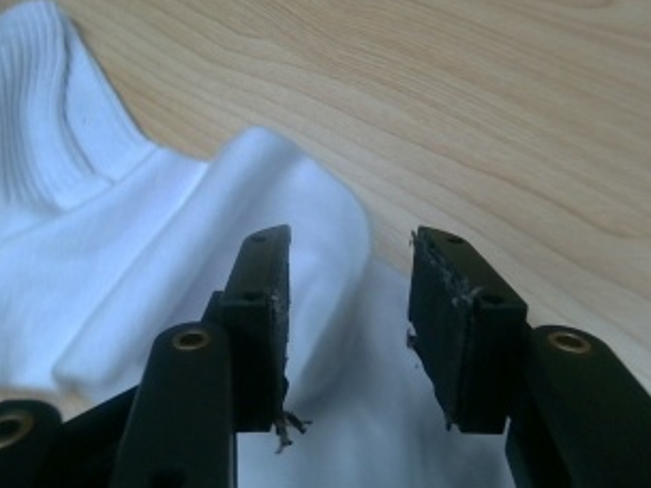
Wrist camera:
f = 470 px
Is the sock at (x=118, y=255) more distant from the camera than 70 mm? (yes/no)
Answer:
yes
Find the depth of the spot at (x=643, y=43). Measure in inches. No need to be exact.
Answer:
7 in
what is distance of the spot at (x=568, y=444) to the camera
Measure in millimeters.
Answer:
52 mm
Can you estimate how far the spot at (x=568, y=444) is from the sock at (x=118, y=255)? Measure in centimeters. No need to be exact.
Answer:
14 cm
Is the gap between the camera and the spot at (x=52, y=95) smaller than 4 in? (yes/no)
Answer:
no
